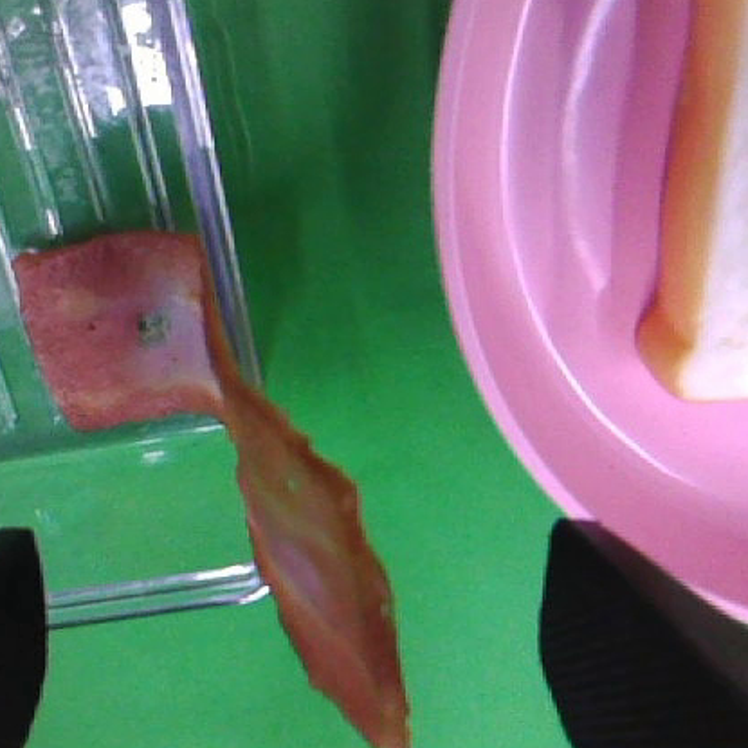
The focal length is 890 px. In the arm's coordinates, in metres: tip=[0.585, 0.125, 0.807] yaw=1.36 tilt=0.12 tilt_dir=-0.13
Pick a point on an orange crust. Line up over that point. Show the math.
Orange crust: pixel (667, 330)
Spot straight below the gripper: (289, 587)
Offset right in the picture: about 0.073 m
Offset up in the picture: about 0.012 m
Picture right, in the arm's axes = (cos(yaw), sin(yaw)) = (cos(1.36), sin(1.36)) = (0.209, 0.978)
Picture up, in the arm's axes = (-sin(yaw), cos(yaw)) = (-0.978, 0.209)
Move = offset right * picture right + offset up * picture up = 0.073 * (0.209, 0.978) + 0.012 * (-0.978, 0.209) = (0.004, 0.074) m
New position = tip + move = (0.585, 0.125) + (0.004, 0.074) = (0.589, 0.199) m
Distance to move = sqrt(0.004^2 + 0.074^2) = 0.074 m
Lined up to begin with (within 0.02 m)? 0.074 >= 0.02, so no
